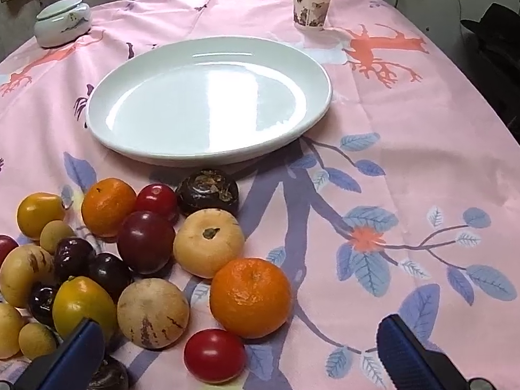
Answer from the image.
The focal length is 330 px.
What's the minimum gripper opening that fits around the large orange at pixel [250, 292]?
about 4.5 cm
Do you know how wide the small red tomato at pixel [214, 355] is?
about 3.3 cm
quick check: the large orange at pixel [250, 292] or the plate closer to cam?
the large orange
